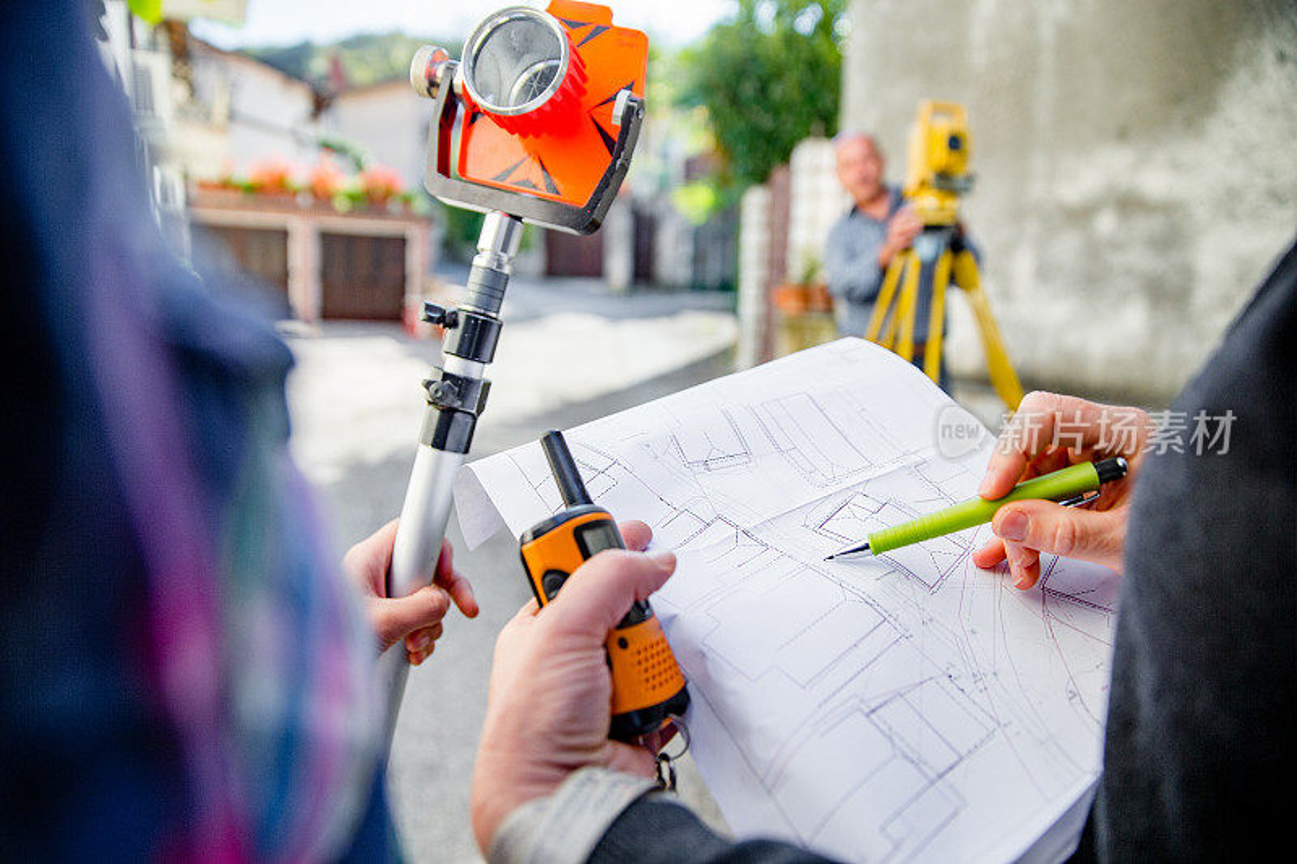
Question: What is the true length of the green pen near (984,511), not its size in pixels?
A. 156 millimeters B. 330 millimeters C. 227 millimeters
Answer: A. 156 millimeters

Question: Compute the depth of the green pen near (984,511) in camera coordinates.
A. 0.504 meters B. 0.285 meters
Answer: A. 0.504 meters

